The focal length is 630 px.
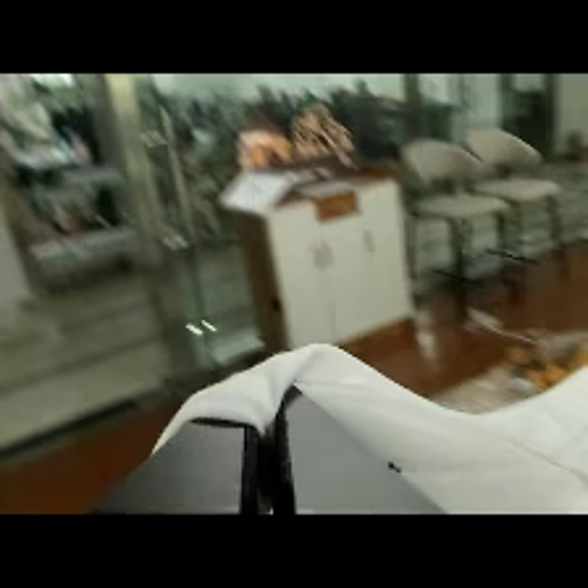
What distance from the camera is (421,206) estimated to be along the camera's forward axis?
366.8 centimetres

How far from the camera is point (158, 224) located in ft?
11.86
